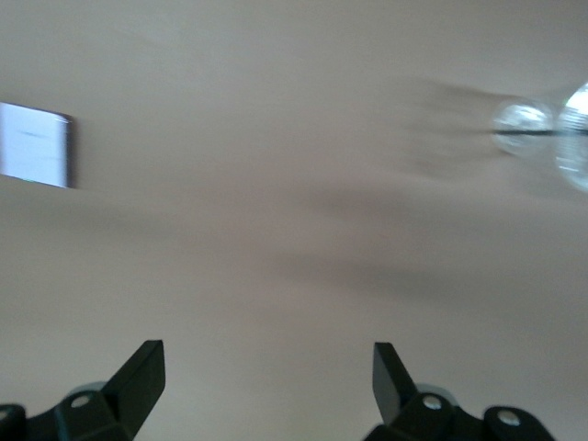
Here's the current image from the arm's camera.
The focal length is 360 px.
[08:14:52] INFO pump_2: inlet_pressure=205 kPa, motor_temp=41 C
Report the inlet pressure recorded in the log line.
The inlet pressure was 205 kPa.
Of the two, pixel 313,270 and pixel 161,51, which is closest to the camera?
pixel 161,51
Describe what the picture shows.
Two black gripper fingers reach in from the bottom over a plain beige-grey surface, with a pale, bluish-white rectangular object at the left edge and a clear, shiny object casting a shadow at the right.
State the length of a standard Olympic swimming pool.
A standard Olympic swimming pool is 50 metres long.
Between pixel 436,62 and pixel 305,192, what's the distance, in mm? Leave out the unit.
201
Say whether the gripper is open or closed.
It is open.
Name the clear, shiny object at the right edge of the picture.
A clear glass or plastic item, possibly a drinking glass
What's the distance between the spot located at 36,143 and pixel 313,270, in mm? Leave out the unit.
358
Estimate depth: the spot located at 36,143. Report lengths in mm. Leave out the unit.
403
